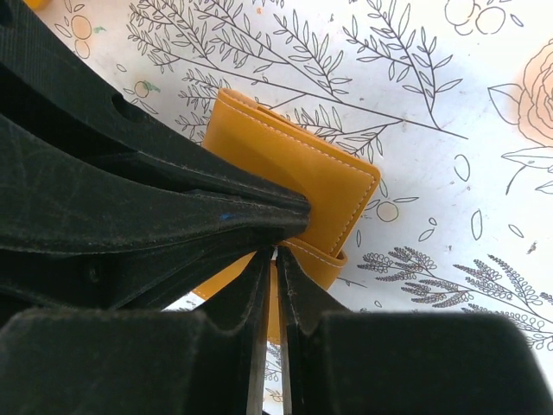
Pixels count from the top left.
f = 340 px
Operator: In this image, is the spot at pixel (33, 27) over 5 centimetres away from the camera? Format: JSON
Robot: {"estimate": true}
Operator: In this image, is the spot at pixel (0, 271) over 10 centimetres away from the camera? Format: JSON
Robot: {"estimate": false}
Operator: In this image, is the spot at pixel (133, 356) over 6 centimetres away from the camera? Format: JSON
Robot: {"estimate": false}
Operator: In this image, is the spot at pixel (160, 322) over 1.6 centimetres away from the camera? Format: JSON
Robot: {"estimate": true}
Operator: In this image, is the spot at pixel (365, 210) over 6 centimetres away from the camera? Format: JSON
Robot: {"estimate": true}
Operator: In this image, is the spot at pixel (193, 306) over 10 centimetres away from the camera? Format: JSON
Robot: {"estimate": true}
